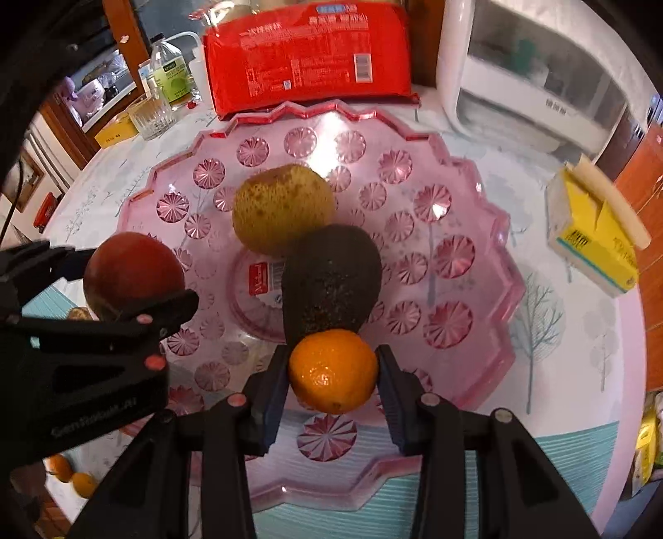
Starting a slow downward pan at the top of the picture, which would a viewer see before the other: the mandarin seen at <333, 377> or the speckled yellow pear? -> The speckled yellow pear
If your eyes travel down the frame, which of the mandarin seen at <333, 377> or the dark avocado is the final one they meet? -> The mandarin
Which of the speckled yellow pear or the mandarin seen at <333, 377> would a ball rolled straight from the camera at constant speed hit first, if aimed at each in turn? -> The mandarin
Does the mandarin seen at <333, 377> fail to be nearer the camera than the speckled yellow pear? -> No
